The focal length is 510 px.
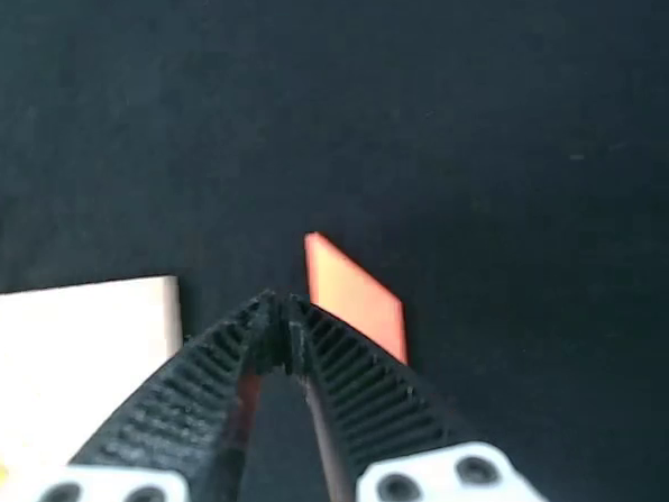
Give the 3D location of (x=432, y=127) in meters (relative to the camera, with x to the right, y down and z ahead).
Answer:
(0.031, -0.040, 0.164)

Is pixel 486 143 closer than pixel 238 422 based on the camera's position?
No

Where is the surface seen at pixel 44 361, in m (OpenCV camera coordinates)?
(-0.096, 0.036, 0.168)

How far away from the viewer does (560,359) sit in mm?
157

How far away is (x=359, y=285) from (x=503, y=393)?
0.179 ft

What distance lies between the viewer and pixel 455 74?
16.4cm

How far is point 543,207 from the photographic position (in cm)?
16.0

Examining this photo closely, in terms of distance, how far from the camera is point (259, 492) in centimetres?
16.3

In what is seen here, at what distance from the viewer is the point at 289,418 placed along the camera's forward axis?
16.3cm

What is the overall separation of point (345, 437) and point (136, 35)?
15.3 centimetres

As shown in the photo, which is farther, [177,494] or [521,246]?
[521,246]

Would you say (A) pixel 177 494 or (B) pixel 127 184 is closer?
(A) pixel 177 494

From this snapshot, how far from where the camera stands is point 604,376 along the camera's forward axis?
0.156 m

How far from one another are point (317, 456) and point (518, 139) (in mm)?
118

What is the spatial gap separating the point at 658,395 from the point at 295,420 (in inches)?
4.31

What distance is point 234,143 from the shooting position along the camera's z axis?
0.169 meters

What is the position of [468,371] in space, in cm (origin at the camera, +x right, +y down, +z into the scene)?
(4.1, 3.7, 16.0)

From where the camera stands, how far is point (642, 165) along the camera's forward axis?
0.158m

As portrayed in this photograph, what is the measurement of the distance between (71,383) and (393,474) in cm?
13.2

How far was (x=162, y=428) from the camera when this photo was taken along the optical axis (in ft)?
0.283

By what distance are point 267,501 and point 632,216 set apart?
143 millimetres
